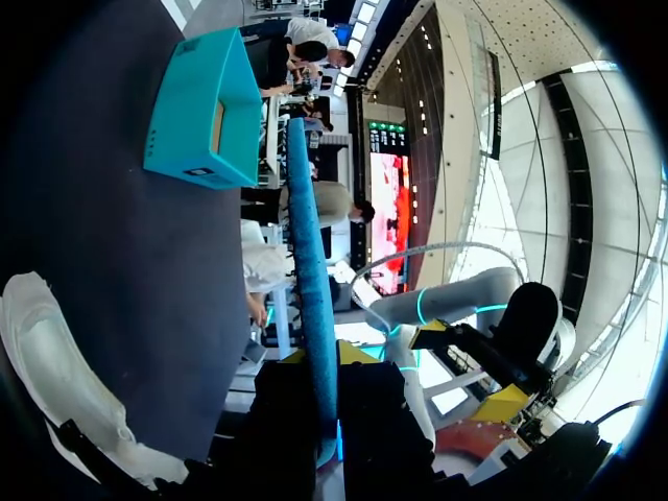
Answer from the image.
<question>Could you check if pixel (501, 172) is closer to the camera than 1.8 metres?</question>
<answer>no</answer>
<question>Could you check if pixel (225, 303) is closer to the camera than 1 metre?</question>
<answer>yes</answer>
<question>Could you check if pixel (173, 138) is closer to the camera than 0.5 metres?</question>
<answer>yes</answer>
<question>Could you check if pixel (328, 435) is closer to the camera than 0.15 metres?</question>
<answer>yes</answer>
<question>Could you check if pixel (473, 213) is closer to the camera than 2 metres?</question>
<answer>no</answer>
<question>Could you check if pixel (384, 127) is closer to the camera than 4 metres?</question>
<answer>no</answer>
